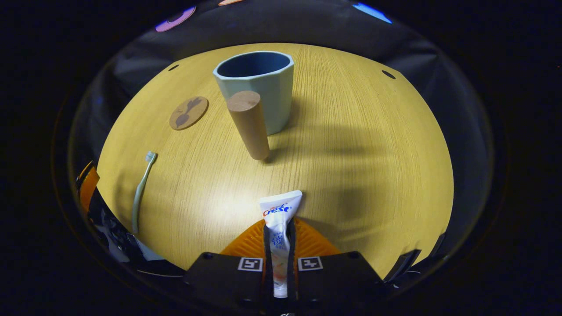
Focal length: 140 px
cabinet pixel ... no cabinet in view
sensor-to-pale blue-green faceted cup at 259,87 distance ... 9.5 centimeters
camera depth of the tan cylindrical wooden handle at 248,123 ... 8.3 centimeters
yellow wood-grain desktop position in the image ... 351,145
